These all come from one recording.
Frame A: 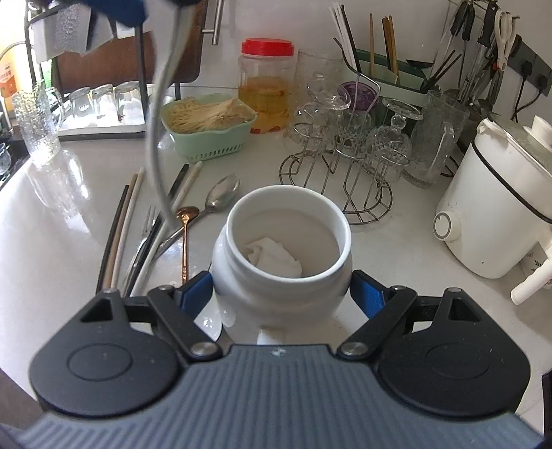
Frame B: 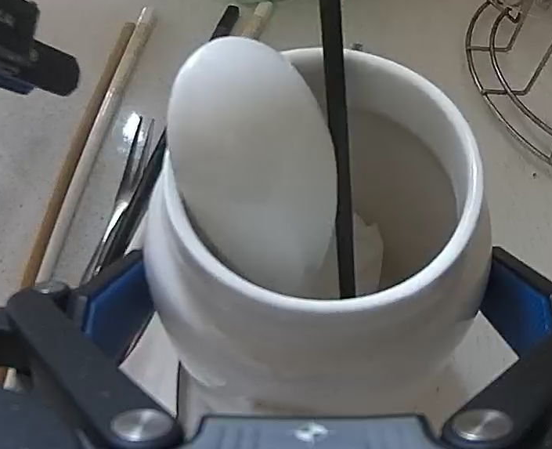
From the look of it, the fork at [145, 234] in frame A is 0.265 m from the camera.
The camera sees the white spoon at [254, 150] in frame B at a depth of 0.093 m.
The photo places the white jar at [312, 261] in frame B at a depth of 0.104 m.
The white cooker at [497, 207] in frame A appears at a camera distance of 0.215 m.
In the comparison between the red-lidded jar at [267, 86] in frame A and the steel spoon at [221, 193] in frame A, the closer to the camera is the steel spoon.
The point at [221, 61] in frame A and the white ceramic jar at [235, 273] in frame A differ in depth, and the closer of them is the white ceramic jar at [235, 273] in frame A.
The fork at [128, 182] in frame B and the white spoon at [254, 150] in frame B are 0.186 m apart.
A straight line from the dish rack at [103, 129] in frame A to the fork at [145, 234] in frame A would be 0.296 m long.
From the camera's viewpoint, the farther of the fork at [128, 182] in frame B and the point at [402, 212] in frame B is the fork at [128, 182] in frame B.
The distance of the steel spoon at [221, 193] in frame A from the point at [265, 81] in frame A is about 0.232 m.
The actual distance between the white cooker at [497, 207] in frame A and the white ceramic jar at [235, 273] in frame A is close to 0.291 m.
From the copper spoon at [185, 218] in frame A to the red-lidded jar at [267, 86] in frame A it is 0.272 m.
